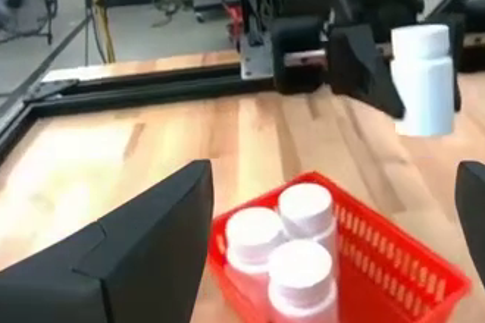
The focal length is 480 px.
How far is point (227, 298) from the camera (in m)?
0.314
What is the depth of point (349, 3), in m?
0.381
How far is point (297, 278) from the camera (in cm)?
26.3
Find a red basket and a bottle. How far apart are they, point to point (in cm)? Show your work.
Red basket: pixel (401, 287), depth ≈ 31.4 cm
Bottle: pixel (300, 291), depth ≈ 25.9 cm
Difference in the image plane ≈ 7.1 cm
Depth difference = 31.4 - 25.9 = 5.5 cm
Total distance = sqrt(difference in the image plane^2 + depth difference^2) = sqrt(7.1^2 + 5.5^2) = 9.0 cm
